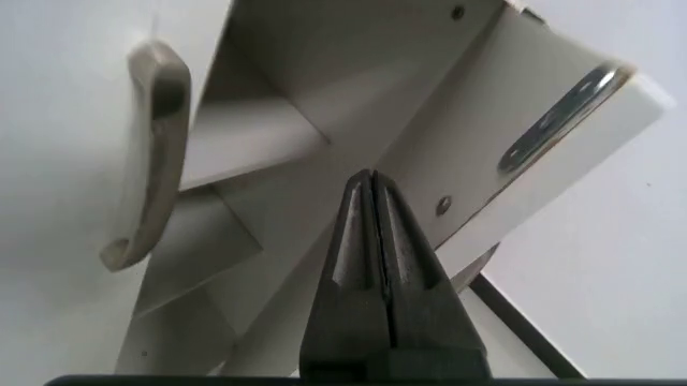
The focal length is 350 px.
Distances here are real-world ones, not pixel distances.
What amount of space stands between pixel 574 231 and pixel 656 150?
295mm

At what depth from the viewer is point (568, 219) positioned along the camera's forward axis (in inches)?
42.42

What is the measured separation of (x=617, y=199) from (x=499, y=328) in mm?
547

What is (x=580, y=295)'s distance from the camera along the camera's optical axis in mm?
1114

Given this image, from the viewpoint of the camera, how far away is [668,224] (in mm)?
957

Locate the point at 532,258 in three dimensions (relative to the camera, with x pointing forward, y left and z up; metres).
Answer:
(1.159, -0.620, -0.206)

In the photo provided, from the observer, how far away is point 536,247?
3.756 ft

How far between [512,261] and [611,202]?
0.338 meters

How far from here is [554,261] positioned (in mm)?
1128

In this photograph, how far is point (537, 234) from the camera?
3.718ft

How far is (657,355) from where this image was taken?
104.9 cm

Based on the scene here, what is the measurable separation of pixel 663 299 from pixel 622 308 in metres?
0.102

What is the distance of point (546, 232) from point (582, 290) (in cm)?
21.2

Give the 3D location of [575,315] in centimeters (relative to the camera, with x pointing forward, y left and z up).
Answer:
(113.6, -74.8, -38.7)

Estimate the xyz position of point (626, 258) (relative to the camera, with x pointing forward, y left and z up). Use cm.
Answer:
(102.7, -82.3, -18.4)

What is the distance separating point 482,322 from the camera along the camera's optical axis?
1.170m

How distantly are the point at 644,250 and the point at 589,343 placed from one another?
357mm

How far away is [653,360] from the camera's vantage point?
3.474 ft
